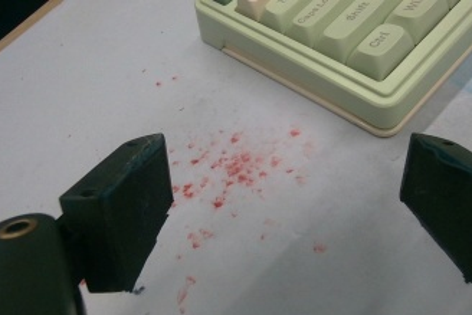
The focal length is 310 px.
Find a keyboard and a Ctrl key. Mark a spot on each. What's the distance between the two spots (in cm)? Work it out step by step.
Keyboard: at (364, 53), depth ≈ 12.5 cm
Ctrl key: at (387, 45), depth ≈ 12.3 cm
Offset across the image ≈ 0.9 cm
Depth offset = 12.5 - 12.3 = 0.2 cm
Distance = √(offset across the image² + depth offset²) = √(0.9² + 0.2²) = 0.9 cm
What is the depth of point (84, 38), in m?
0.275
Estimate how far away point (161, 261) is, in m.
0.143
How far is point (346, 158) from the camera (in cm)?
13.8
